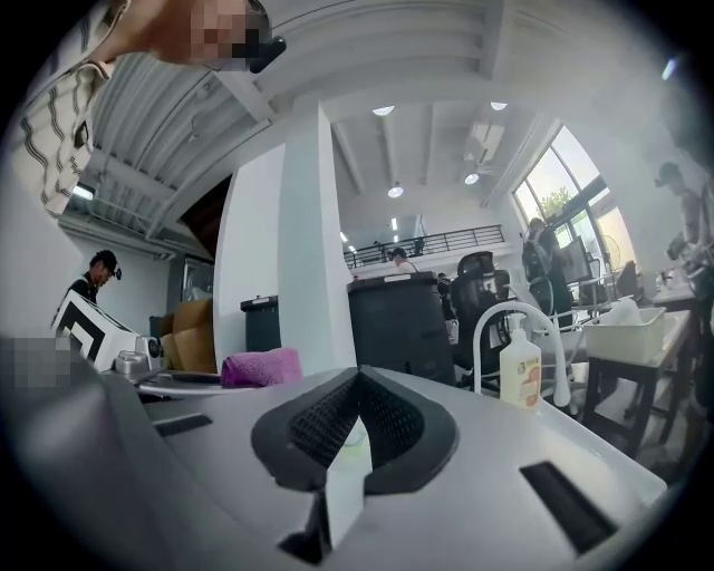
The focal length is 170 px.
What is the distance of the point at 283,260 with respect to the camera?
2.040 feet

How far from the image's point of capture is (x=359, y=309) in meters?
0.821

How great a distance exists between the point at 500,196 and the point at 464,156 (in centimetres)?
201.5

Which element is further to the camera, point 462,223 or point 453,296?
point 462,223

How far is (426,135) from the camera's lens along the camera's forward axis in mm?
3692

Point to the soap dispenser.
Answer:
(519, 374)

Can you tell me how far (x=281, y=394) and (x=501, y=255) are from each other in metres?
6.974

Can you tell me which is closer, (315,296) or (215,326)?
(315,296)

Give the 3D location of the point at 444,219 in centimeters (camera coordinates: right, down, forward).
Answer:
(320.3, -241.3, 561.2)

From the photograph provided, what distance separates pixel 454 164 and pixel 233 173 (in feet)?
20.499

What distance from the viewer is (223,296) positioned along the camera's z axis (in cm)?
102.9

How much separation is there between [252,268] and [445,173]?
6548mm

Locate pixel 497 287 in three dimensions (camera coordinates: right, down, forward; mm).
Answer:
(949, 20, 960)

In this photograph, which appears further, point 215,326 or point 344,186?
point 344,186

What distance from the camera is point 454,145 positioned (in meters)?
3.851

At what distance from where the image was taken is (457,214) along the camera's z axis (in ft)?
18.061

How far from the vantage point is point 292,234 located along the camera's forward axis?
2.070 feet

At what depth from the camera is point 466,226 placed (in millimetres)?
5374

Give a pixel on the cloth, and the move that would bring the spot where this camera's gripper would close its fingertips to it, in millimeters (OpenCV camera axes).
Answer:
[263,367], offset (-77, 21, 23)
